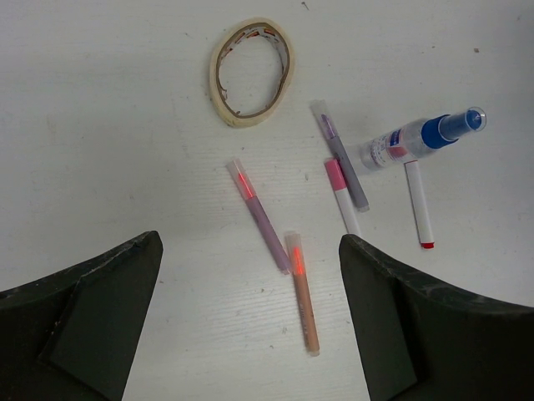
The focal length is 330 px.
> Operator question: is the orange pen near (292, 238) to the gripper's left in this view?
No
